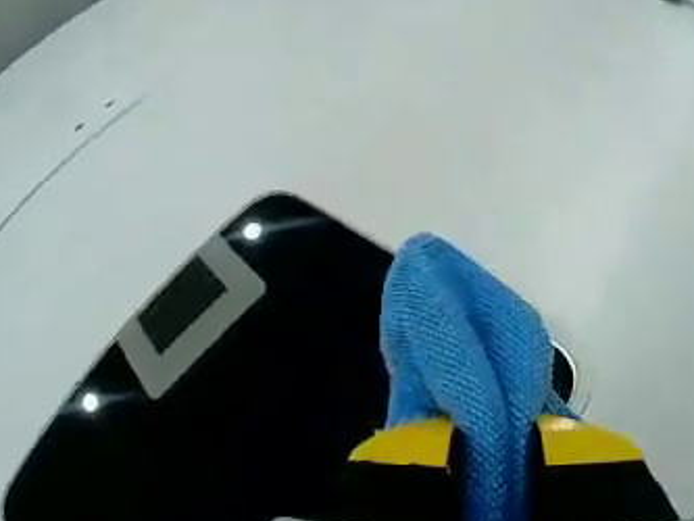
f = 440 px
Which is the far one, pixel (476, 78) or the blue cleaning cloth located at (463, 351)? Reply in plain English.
Pixel (476, 78) is deeper.
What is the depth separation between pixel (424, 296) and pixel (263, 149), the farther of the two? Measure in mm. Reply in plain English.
Around 110 mm, I think.
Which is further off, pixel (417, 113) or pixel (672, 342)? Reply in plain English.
I'd go with pixel (417, 113).
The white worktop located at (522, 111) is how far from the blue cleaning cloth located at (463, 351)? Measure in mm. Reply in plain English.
Roughly 163 mm in a straight line.
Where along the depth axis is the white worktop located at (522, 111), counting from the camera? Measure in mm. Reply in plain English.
Depth: 217 mm.
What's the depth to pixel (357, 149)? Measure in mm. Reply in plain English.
I'd say 221 mm.
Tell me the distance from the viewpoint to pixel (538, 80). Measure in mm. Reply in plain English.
234 mm from the camera.
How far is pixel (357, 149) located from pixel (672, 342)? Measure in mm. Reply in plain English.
171 mm
